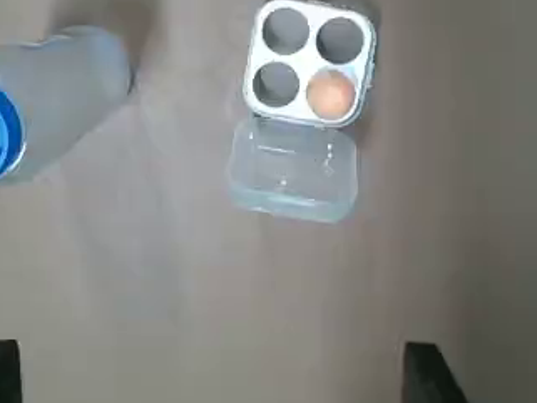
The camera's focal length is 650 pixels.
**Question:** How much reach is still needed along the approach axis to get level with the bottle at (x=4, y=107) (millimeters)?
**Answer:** 218 millimeters

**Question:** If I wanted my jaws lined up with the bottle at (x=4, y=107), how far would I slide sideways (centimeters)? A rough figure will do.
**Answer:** 14 centimeters to the left

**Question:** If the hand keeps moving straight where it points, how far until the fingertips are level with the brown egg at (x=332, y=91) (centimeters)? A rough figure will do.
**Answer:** 40 centimeters

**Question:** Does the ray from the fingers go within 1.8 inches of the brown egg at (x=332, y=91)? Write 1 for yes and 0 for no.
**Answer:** 0

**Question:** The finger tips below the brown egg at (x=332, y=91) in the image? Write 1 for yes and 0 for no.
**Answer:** 1

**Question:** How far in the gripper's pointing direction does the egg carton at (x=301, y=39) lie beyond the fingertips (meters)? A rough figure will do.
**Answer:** 0.43 meters

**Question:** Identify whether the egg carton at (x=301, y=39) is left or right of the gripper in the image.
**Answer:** right

